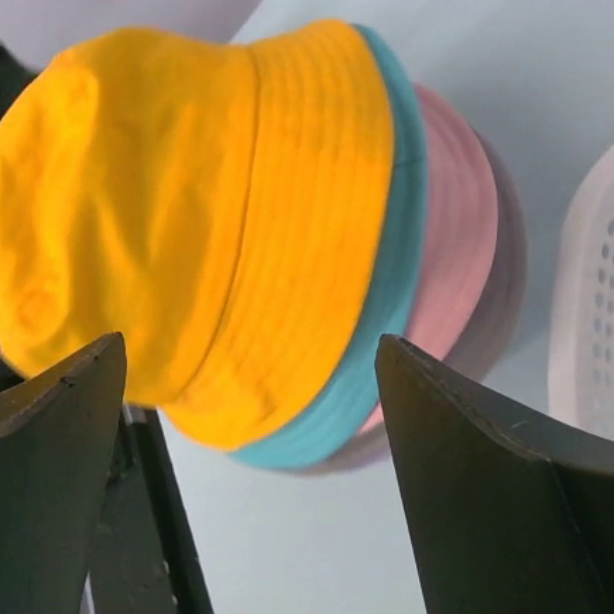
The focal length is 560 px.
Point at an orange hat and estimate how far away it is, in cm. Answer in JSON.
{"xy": [185, 191], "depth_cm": 21.6}
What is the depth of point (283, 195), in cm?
21.3
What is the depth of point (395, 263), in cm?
21.6
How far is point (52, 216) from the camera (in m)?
0.21
